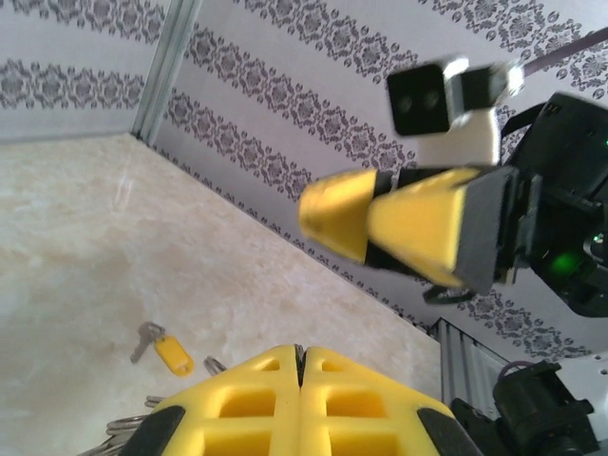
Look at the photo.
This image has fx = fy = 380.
The photo places point (197, 147) at a depth of seventy-nine centimetres.
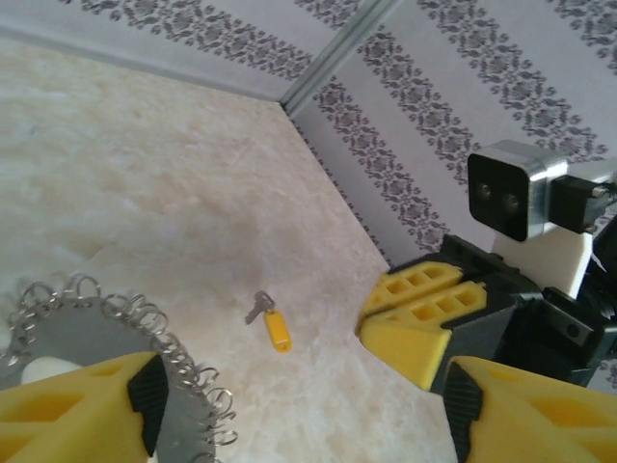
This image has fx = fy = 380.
The photo places point (229, 247) at a depth of forty-four centimetres.
